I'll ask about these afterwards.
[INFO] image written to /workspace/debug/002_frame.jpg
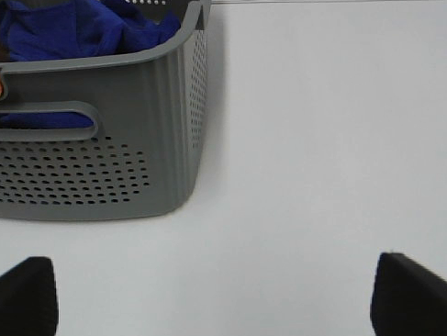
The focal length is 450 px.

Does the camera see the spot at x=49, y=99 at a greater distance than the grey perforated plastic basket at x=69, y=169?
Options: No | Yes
No
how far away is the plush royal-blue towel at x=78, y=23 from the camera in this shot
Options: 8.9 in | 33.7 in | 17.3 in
17.3 in
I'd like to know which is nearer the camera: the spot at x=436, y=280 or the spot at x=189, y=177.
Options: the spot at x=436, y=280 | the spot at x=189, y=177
the spot at x=436, y=280
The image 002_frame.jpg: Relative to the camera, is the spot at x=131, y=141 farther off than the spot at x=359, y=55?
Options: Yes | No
No
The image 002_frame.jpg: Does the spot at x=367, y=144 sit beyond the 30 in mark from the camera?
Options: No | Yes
No
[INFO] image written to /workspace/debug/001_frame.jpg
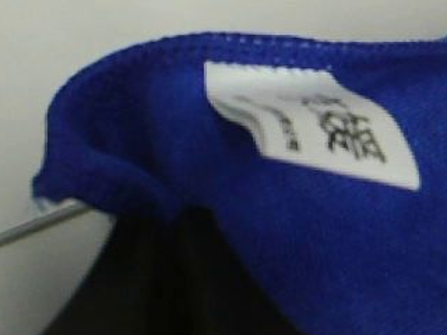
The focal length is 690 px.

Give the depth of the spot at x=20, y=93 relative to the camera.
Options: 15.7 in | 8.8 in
8.8 in
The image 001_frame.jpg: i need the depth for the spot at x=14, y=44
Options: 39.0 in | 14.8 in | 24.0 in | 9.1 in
9.1 in
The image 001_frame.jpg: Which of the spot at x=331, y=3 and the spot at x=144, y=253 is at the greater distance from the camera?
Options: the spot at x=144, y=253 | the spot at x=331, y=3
the spot at x=331, y=3
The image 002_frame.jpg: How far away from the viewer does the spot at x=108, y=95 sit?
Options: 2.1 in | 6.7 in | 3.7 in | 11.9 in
11.9 in
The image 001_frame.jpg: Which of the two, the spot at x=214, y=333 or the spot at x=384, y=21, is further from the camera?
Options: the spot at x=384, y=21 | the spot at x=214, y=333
the spot at x=384, y=21
